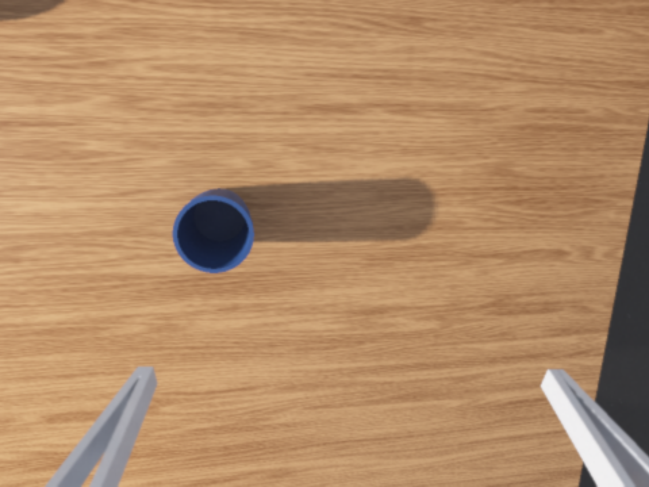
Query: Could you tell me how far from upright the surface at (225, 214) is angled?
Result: 90 degrees
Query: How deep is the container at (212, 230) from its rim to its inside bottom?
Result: 2.5 inches
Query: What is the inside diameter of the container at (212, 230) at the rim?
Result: 1.7 inches
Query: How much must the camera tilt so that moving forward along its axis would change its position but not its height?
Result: 73 degrees
